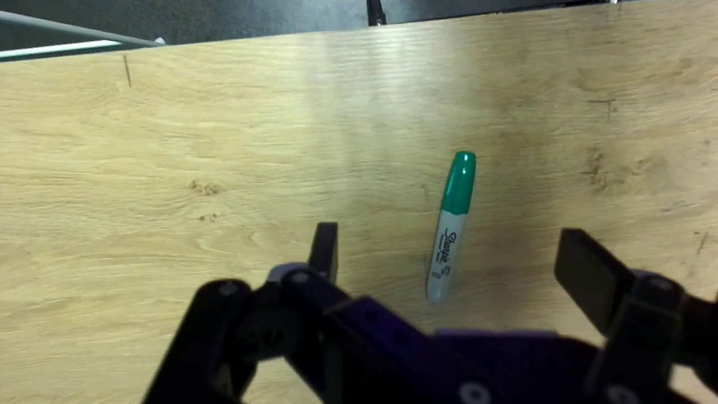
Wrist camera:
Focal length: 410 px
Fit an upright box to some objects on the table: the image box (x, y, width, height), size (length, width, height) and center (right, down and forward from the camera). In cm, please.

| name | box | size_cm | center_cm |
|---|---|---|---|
| green sharpie marker | [426, 152, 50, 150] | [13.8, 2.1, 1.9] | [7.8, 2.5, 35.9] |

